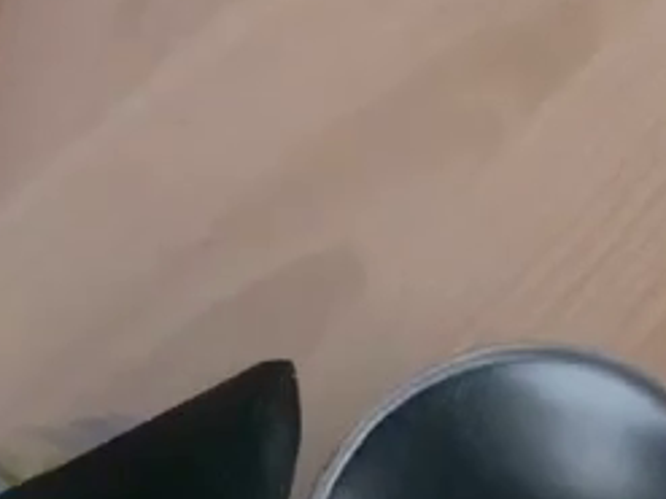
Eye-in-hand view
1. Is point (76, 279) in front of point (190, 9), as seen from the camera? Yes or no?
Yes.
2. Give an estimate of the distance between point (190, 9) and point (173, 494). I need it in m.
The distance is about 0.349 m.
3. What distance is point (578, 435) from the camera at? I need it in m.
Depth: 0.140 m.
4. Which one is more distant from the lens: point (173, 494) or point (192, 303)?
It would be point (192, 303).
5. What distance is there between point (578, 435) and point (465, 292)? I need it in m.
Around 0.089 m, point to point.
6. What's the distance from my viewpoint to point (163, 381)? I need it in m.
Point (163, 381) sits about 0.229 m away.
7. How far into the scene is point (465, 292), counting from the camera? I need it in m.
Close to 0.227 m.
